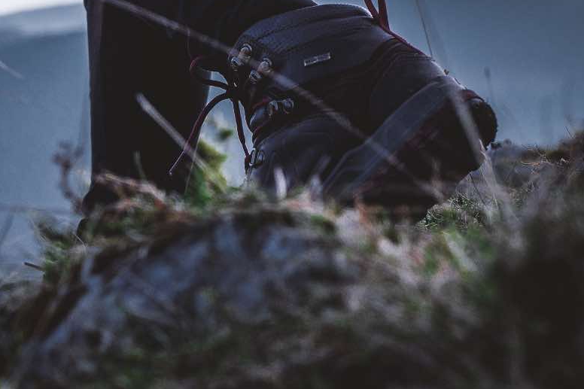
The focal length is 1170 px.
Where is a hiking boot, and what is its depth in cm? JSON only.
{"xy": [352, 109], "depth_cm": 103.6}
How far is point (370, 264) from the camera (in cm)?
71.8
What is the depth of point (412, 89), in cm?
102.2
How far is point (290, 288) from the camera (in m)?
0.724
